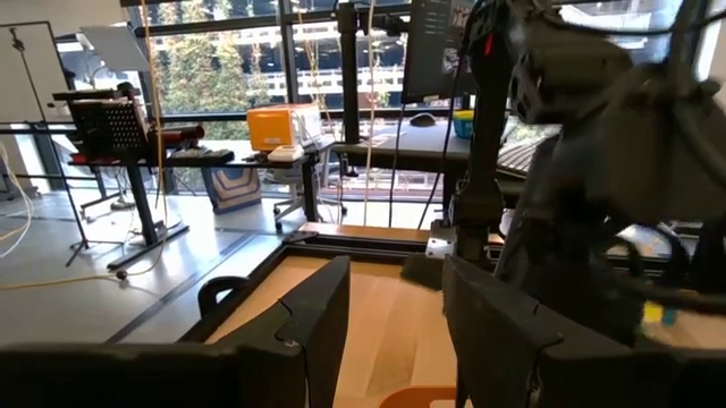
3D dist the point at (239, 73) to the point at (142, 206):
1.55 meters.
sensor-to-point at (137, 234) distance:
3.02 meters.
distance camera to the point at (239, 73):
3.46 meters.
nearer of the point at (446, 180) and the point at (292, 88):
The point at (446, 180).
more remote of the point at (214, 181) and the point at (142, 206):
The point at (214, 181).
